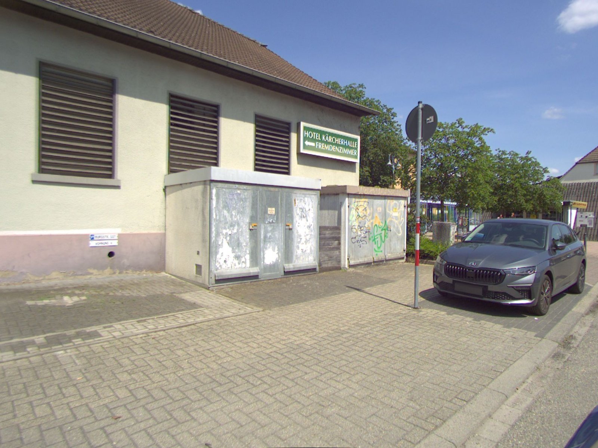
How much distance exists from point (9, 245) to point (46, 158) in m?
1.65

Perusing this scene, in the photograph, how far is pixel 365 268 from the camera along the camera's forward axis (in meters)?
9.77

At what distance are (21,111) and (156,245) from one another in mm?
3468

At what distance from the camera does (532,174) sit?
22.6 meters

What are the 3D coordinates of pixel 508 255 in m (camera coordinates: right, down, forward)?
(3.29, 0.48, 5.70)

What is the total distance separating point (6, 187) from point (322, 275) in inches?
249

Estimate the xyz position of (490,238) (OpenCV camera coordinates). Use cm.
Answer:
(411, 30, 781)

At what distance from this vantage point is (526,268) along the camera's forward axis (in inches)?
221

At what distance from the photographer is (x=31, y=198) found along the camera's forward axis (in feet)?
23.3

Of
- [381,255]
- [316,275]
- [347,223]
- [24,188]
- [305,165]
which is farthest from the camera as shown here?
[305,165]

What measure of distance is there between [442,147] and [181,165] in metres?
13.3

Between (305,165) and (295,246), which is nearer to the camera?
(295,246)

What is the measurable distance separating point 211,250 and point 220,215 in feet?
2.20

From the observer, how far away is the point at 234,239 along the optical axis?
738 centimetres

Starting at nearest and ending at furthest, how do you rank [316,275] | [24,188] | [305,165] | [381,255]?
[24,188] → [316,275] → [381,255] → [305,165]

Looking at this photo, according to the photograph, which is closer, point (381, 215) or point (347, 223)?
point (347, 223)

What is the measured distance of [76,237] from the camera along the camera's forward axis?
752 cm

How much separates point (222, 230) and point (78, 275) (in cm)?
306

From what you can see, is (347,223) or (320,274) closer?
(320,274)

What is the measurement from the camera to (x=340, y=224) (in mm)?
9608

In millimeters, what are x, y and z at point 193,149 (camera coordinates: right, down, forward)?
(-2592, -1770, 9262)

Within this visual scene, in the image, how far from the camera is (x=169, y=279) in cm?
791

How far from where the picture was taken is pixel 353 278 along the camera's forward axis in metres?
8.35
